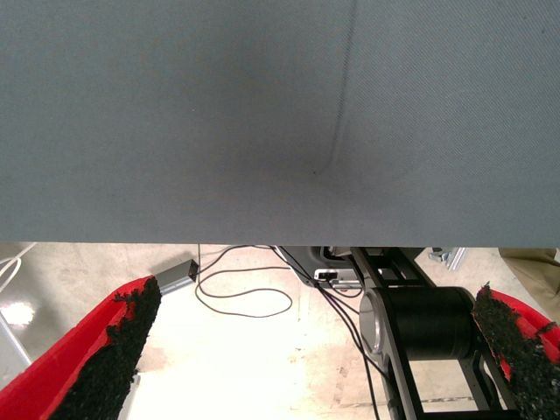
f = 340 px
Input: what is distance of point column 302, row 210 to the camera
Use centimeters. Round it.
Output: 25 cm
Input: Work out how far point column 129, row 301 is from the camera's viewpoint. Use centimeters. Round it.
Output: 8 cm
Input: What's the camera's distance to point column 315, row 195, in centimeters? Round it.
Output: 24 cm
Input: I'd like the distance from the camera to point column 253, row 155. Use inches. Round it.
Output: 9 in
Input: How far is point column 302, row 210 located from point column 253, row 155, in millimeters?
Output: 57 mm
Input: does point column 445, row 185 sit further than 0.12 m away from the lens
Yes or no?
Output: yes
